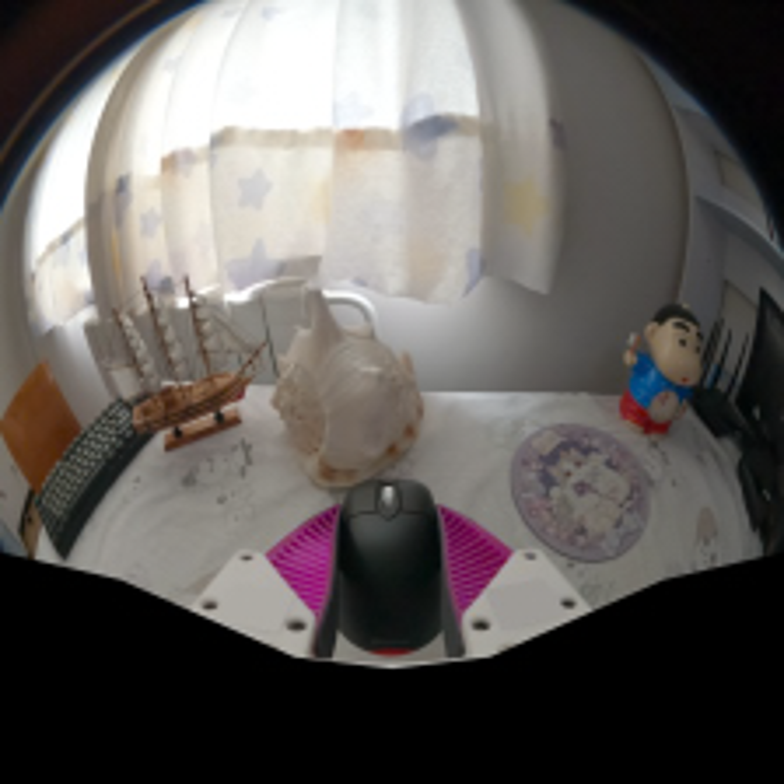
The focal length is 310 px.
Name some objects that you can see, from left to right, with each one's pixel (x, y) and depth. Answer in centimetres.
1. wooden model ship: [197, 400]; 33.9 cm
2. brown wooden board: [201, 428]; 37.3 cm
3. large seashell: [348, 407]; 29.5 cm
4. round mouse pad: [579, 488]; 31.8 cm

